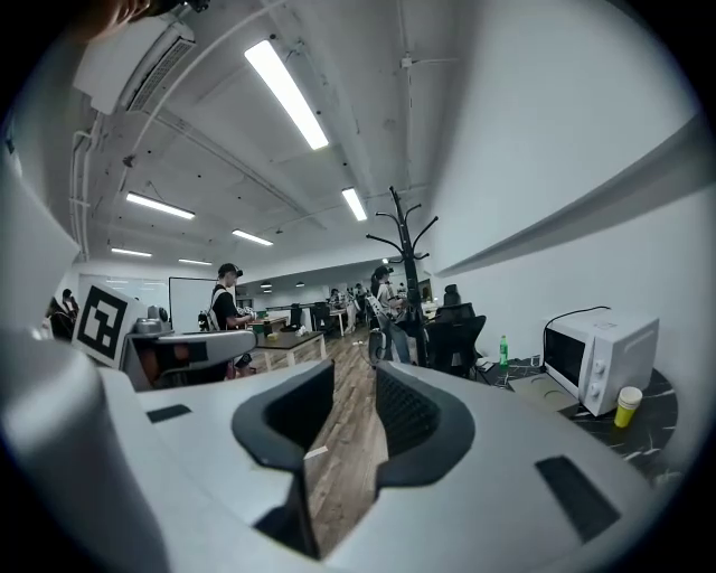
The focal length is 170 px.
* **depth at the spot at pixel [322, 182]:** 295 centimeters
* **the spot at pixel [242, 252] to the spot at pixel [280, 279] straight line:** 174 centimeters
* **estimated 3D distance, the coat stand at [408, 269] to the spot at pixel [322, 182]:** 294 centimeters
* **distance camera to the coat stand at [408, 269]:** 84 centimeters
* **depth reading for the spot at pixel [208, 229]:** 387 centimeters
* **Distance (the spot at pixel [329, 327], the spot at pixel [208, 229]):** 454 centimeters
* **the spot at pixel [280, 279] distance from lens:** 518 centimeters
